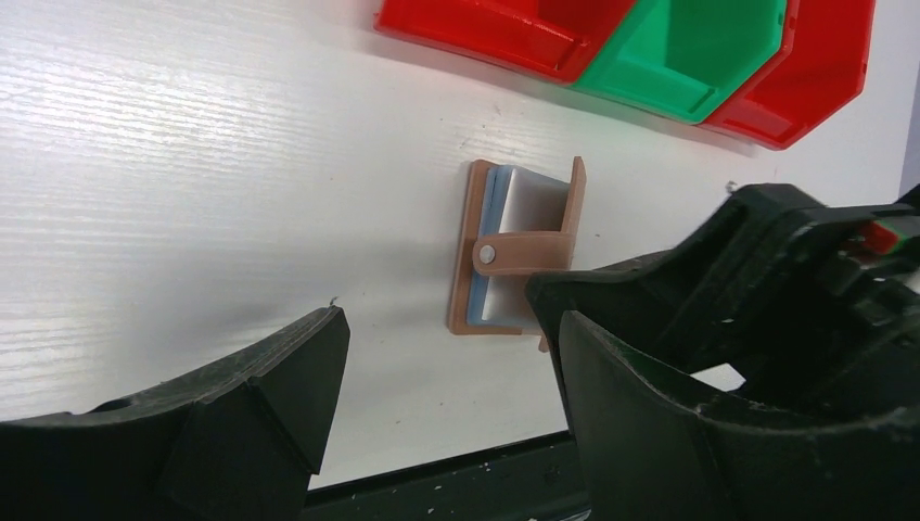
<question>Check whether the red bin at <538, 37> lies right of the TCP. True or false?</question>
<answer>true</answer>
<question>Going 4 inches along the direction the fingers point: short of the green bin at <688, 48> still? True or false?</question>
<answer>true</answer>
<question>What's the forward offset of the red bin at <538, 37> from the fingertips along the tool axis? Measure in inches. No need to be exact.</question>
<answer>6</answer>
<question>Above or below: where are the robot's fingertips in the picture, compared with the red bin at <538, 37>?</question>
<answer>below</answer>
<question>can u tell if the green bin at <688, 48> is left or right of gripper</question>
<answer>right</answer>
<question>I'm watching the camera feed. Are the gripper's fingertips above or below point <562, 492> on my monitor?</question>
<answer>above</answer>
